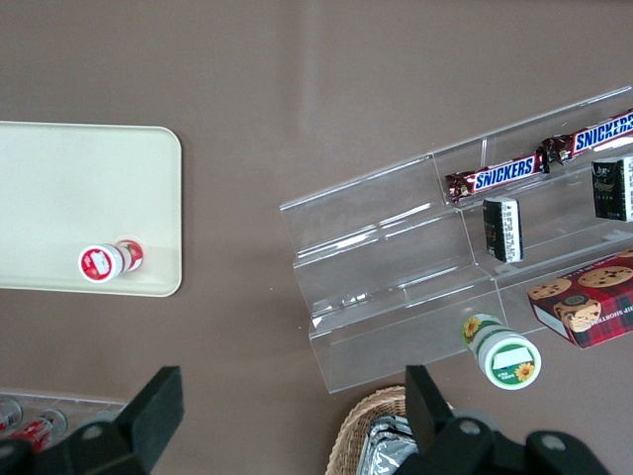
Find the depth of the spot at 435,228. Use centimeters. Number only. 58.5
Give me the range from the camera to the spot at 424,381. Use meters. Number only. 0.126
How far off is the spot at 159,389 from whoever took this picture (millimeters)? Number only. 125
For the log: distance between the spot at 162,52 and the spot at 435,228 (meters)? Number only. 0.474
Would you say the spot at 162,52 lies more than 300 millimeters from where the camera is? yes
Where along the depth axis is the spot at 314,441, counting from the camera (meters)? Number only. 0.643
